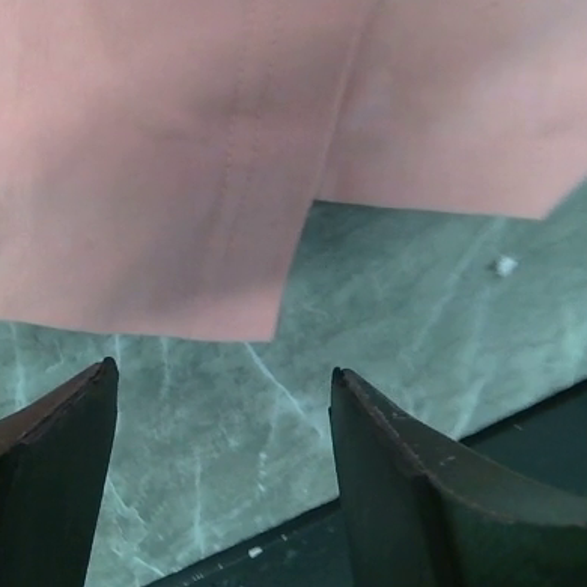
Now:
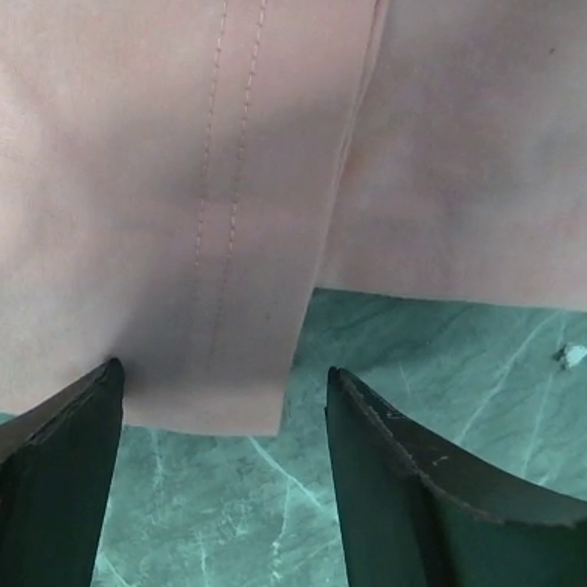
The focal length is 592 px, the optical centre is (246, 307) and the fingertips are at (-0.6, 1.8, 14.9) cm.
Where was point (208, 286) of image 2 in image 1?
[228, 199]
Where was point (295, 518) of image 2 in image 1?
[281, 427]
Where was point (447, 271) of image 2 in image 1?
[414, 183]
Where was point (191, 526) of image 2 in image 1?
[190, 440]
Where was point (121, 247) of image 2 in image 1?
[161, 156]
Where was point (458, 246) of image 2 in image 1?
[423, 161]
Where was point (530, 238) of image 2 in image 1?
[476, 155]
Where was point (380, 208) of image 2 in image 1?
[367, 129]
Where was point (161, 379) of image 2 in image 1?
[178, 288]
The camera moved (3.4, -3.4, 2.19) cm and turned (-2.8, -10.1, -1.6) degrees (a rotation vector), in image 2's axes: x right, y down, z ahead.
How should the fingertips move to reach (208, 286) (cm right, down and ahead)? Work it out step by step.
In image 1: (228, 199)
Lens distortion: small
With the camera's turn undone = (228, 199) rotated by (2.8, 10.1, 1.6) degrees = (337, 168)
Disparity in x = 337 - 208 = 129 px
Pixels from centre = 337 - 246 = 91 px
Depth = (focal length * move right - pixels from centre * move ahead) / disparity = (592 * 3.4 - 91 * 2.19) / 129 = (2012.8 - 199.29) / 129 = 1813.51 / 129 = 14.1 cm
Right of the camera = (x - centre x) * depth / focal length = (208 - 246) * 14.1 / 592 = -0.9 cm
Down from the camera = (y - centre y) * depth / focal length = (286 - 307) * 14.1 / 592 = -0.5 cm
Offset = (right, down, depth) - fingertips = (-0.9, -0.5, 14.1) - (-0.6, 1.8, 14.9) = (-0.3, -2.3, -0.8) cm
Is that point where the fingertips would close? no
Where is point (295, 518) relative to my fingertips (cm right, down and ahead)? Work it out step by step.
In image 1: (281, 427)
Lens distortion: small
With the camera's turn undone = (281, 427) rotated by (2.8, 10.1, 1.6) degrees = (384, 402)
Disparity in y = 402 - 518 = -116 px
Pixels from centre = 402 - 307 = 95 px
Depth = (focal length * move down - pixels from centre * move ahead) / disparity = (592 * (-3.4) - 95 * 2.19) / (-116) = (-2012.8 - 208.05) / (-116) = -2220.85 / (-116) = 19.1 cm
Right of the camera = (x - centre x) * depth / focal length = (295 - 246) * 19.1 / 592 = 1.6 cm
Down from the camera = (y - centre y) * depth / focal length = (518 - 307) * 19.1 / 592 = 6.8 cm
Offset = (right, down, depth) - fingertips = (1.6, 6.8, 19.1) - (-0.6, 1.8, 14.9) = (2.2, 5.0, 4.2) cm
Is that point where the fingertips would close? no
